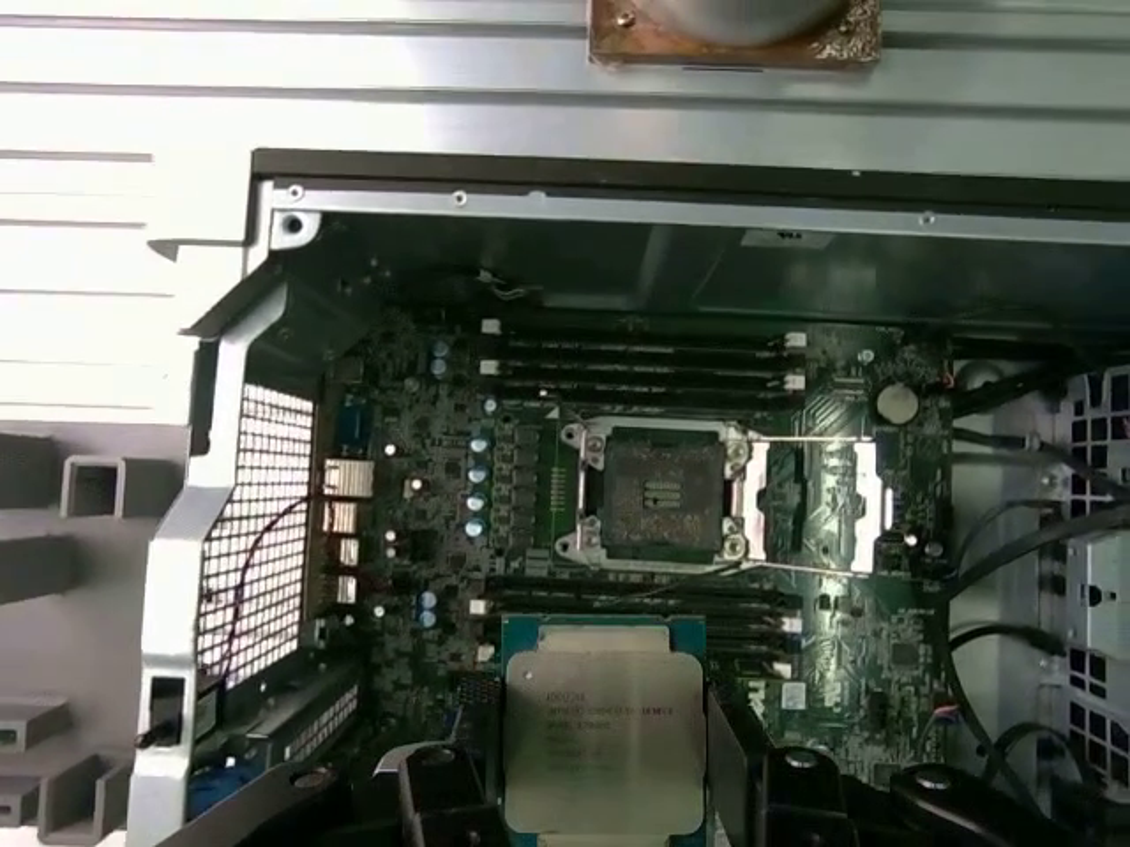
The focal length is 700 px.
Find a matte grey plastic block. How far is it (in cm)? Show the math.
Position in the image: (29, 457)
Edge pixels: (30, 434), (30, 509)
Size in pixels = 509 - 434 = 75 px
Real size: about 3.9 cm
Depth = focal length * real size / size in pixels = 700 * 3.9 / 75 = 36.4 cm
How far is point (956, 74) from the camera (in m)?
0.38
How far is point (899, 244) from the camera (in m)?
0.21
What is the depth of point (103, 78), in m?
0.39
